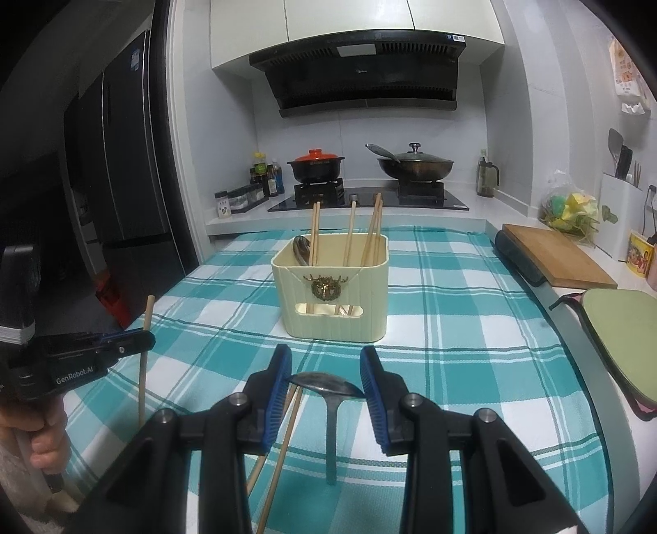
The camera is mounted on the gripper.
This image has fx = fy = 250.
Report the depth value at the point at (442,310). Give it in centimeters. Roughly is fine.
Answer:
40 cm.
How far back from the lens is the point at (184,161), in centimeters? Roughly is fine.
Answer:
75 cm.
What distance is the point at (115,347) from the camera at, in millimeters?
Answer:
146 mm.
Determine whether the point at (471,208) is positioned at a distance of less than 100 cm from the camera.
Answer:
Yes.
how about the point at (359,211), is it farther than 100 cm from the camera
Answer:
No.
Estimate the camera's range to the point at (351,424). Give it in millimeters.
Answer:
250 mm.
